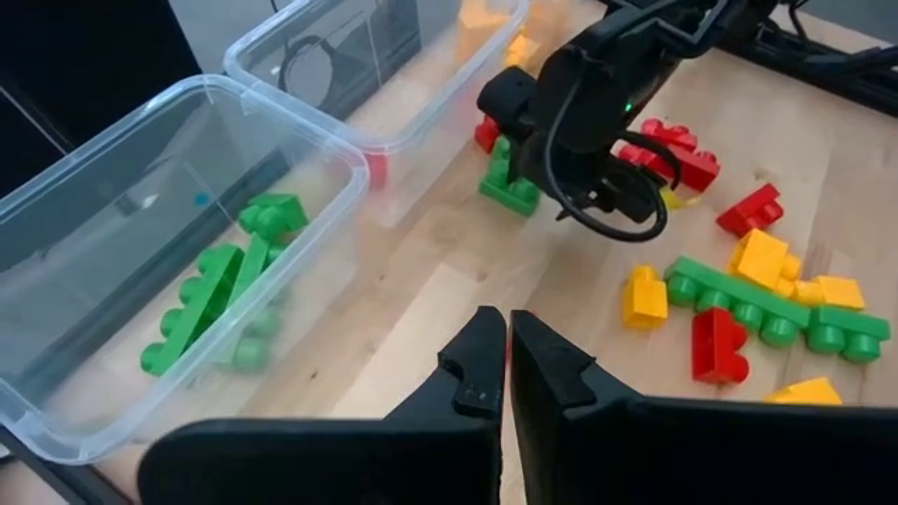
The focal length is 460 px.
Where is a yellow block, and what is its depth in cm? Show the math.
Position in the image: (643, 307)
Opposite edges: (644, 265), (644, 328)
Apparent size = 328 - 265 = 63 px
Physical size ≈ 6.0 cm
Depth = focal length * physical size / apparent size = 460 * 6.0 / 63 = 43.8 cm
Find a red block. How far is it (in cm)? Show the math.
Position in the image: (719, 334)
Opposite edges: (720, 309), (720, 383)
Apparent size = 383 - 309 = 74 px
Physical size ≈ 6.7 cm
Depth = focal length * physical size / apparent size = 460 * 6.7 / 74 = 41.6 cm
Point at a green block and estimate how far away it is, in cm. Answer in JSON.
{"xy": [703, 288], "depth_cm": 43.2}
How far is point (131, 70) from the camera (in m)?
1.344
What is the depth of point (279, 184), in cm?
49.6
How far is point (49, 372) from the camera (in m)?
0.380
